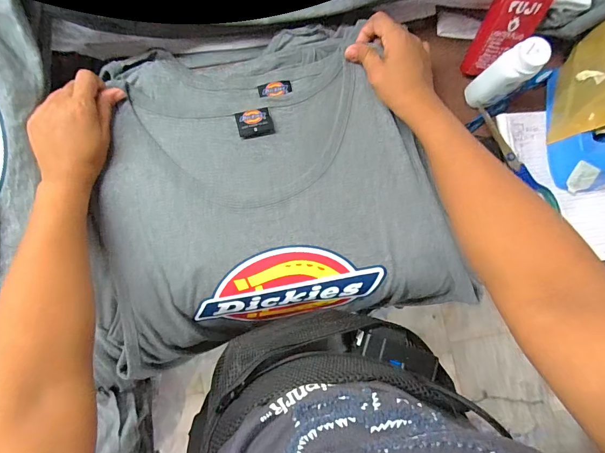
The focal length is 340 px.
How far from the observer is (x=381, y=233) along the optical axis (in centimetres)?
41.8

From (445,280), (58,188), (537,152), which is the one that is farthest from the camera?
(537,152)

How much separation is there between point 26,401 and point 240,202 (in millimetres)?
262

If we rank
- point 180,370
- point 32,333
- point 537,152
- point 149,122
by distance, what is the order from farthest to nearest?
point 180,370
point 537,152
point 149,122
point 32,333

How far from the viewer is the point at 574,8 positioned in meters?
0.43

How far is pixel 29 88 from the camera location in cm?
34.0

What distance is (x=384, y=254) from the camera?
1.377 feet

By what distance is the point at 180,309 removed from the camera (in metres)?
0.40

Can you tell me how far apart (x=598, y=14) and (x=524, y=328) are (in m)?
0.40

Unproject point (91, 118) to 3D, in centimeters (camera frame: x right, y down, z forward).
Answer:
(-22.3, -11.5, 34.0)

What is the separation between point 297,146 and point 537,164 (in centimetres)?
32.2

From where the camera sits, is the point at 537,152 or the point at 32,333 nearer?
the point at 32,333

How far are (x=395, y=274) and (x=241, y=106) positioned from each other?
27.5 cm

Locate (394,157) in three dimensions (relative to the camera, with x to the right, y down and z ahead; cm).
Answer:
(10.6, -8.2, 41.3)

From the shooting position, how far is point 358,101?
416mm

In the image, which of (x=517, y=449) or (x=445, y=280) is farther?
(x=445, y=280)

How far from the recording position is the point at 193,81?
40.0 cm

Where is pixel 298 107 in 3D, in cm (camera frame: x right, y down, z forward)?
(-0.6, -14.2, 40.8)

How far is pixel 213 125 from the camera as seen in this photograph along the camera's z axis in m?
0.39

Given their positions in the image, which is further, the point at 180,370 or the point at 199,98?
the point at 180,370

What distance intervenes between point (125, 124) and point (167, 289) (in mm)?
199

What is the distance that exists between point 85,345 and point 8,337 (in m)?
0.06

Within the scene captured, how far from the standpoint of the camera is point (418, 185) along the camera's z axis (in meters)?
0.41
